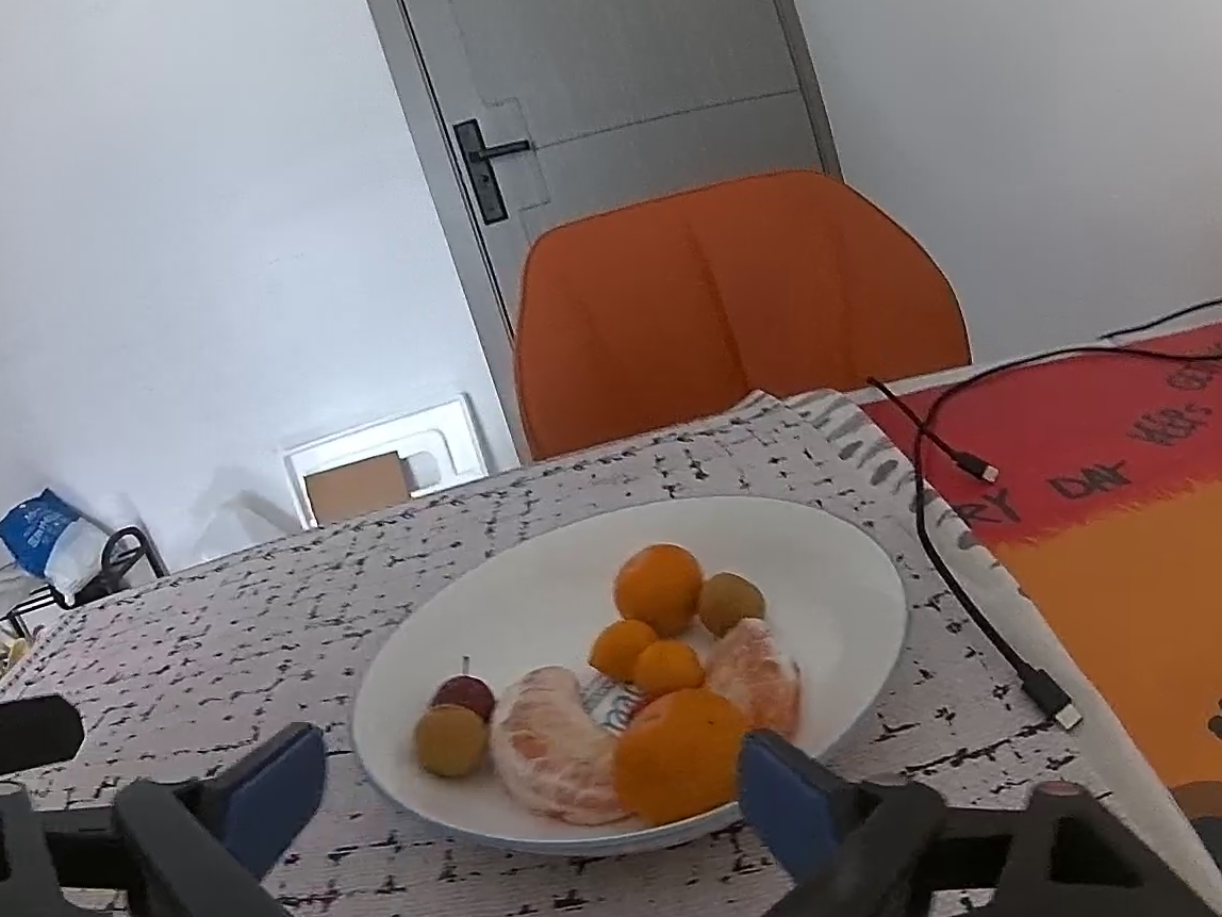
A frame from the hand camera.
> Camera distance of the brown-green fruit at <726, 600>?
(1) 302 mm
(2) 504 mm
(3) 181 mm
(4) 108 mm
(1) 302 mm
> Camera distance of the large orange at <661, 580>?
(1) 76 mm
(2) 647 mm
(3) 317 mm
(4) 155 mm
(3) 317 mm
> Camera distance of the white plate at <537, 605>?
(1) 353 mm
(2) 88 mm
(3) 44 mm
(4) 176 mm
(1) 353 mm
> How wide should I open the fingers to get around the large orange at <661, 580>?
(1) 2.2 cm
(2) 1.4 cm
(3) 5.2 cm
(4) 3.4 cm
(4) 3.4 cm
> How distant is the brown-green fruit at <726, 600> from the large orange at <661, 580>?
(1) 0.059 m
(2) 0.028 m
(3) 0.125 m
(2) 0.028 m
